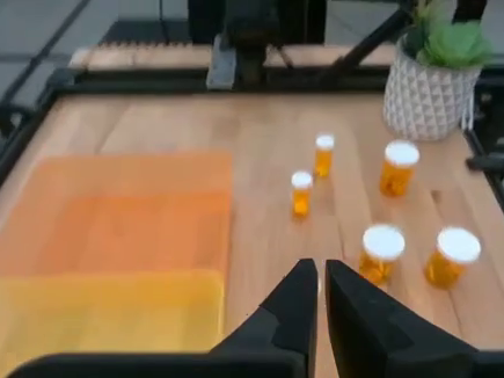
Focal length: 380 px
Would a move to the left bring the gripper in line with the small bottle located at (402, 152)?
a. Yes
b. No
b
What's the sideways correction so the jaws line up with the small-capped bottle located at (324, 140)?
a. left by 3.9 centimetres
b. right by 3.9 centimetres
b
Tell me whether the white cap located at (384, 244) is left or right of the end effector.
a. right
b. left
a
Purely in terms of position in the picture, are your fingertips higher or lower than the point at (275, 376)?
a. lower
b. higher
b
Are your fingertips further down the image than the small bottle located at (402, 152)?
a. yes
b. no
a
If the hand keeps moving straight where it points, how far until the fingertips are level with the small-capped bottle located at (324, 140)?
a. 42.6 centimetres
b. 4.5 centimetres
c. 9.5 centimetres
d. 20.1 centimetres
a
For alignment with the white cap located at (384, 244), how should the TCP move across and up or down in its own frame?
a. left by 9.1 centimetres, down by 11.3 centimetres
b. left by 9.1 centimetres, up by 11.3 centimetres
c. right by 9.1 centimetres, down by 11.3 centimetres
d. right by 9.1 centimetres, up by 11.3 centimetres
c
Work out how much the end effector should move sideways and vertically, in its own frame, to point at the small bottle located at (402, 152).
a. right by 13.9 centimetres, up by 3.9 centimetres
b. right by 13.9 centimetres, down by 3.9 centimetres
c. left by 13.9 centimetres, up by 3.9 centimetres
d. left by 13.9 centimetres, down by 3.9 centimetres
b
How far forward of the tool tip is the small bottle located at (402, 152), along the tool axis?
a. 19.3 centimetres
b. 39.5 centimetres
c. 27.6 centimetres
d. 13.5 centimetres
b
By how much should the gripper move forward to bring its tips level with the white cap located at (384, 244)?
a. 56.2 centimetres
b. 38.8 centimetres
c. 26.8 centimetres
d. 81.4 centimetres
c
